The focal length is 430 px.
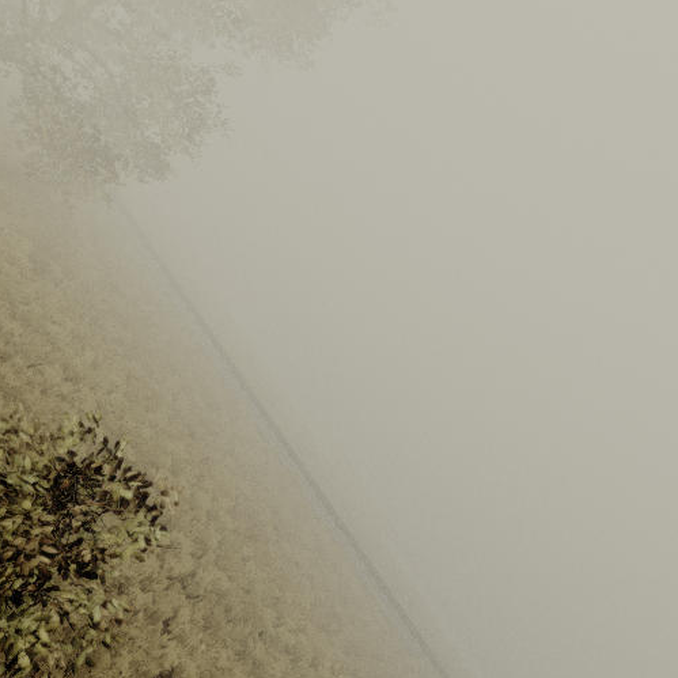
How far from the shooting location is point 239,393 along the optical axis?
27.5m

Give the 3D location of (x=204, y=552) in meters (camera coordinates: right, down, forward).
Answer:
(-3.56, 5.57, 11.18)

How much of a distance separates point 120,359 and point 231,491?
584cm

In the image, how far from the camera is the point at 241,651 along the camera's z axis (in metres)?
9.92

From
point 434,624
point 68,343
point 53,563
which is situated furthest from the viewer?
point 434,624

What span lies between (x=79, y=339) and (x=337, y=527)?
2050 cm

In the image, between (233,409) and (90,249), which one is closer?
(90,249)

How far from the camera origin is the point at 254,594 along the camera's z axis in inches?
444

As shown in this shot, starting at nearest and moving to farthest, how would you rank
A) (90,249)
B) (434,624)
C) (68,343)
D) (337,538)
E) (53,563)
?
(53,563)
(68,343)
(90,249)
(337,538)
(434,624)

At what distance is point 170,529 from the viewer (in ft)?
33.1

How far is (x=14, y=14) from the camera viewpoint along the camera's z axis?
17.5 m

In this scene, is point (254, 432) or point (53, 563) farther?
point (254, 432)

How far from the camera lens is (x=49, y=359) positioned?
9.72 m

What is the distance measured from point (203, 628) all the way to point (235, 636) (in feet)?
3.26

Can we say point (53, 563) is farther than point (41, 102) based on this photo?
No

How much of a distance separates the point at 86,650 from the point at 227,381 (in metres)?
22.9

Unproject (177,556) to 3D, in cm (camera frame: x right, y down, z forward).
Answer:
(-358, 477, 935)

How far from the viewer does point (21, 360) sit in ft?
29.0

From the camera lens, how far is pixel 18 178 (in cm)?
1510

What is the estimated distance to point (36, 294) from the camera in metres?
10.8

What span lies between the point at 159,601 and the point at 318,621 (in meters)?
8.59

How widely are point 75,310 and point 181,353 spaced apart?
7.68 m

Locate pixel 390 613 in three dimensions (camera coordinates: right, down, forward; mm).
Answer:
(2914, 16243, 26154)
